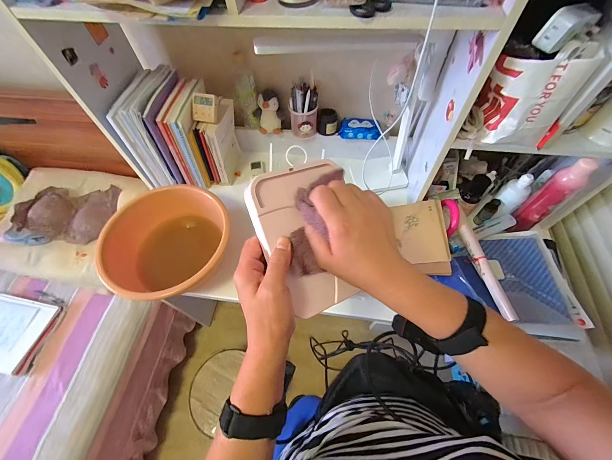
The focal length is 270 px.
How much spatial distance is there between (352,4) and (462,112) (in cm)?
27.6

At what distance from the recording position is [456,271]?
0.612 meters

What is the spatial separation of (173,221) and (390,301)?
67.3cm

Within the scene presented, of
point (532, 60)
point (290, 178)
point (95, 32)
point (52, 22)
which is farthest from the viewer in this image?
point (95, 32)

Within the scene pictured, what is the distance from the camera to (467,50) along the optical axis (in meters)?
0.506

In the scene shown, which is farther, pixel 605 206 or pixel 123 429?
pixel 123 429

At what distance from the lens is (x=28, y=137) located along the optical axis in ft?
3.682

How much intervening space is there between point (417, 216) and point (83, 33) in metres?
0.882

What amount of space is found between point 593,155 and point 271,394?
2.520 feet

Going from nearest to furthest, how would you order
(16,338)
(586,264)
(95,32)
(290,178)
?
1. (290,178)
2. (95,32)
3. (586,264)
4. (16,338)

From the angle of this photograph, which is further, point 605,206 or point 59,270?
point 59,270

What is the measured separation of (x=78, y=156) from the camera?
1145mm

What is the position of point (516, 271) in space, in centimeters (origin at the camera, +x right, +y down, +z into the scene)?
(48.9, 9.7, 63.2)

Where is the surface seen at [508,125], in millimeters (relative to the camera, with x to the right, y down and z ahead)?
(384, -197, 515)

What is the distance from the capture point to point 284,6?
44.0 cm

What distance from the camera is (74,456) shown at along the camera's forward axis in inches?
31.16

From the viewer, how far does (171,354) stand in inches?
45.58

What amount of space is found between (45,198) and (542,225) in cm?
164.7

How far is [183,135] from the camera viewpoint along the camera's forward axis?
701 mm

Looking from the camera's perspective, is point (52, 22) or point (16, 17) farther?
point (52, 22)

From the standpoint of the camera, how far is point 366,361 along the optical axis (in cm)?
45.7

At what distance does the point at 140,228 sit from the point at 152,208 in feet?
0.199

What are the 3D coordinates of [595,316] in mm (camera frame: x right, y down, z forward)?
(693, 205, 652)
